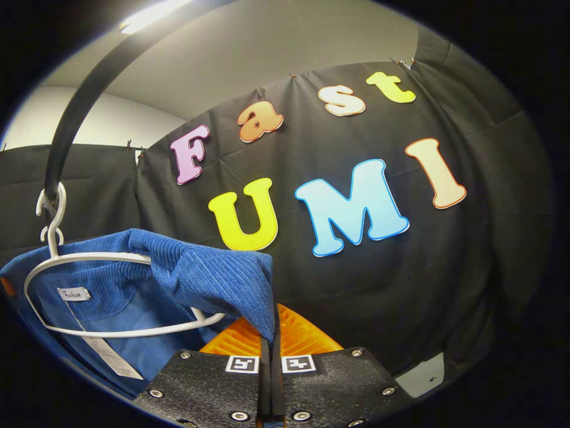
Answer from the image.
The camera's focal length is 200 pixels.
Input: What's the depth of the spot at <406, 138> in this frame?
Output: It's about 572 mm away.
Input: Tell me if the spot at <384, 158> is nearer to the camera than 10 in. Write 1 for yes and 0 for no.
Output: 0
